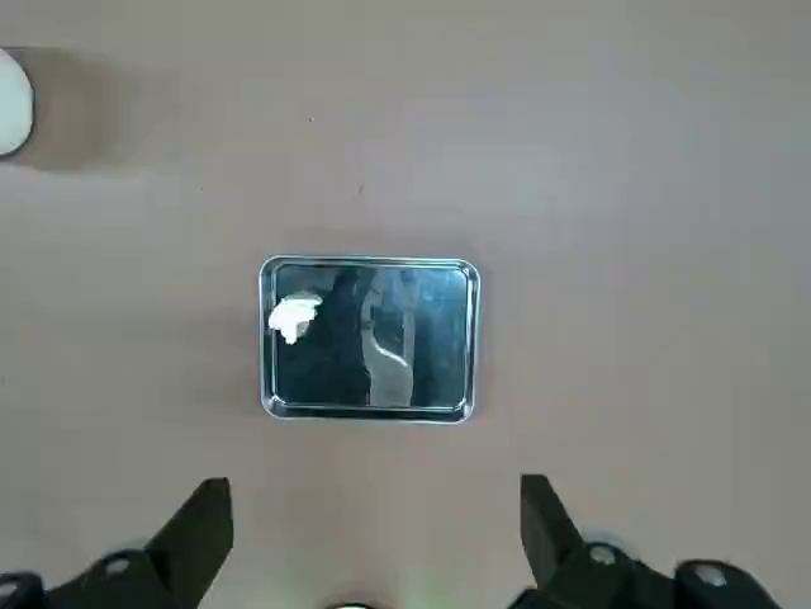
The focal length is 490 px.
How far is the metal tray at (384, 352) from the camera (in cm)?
61.0
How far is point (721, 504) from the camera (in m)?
0.636
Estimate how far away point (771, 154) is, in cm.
57.4
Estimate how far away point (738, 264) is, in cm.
59.2
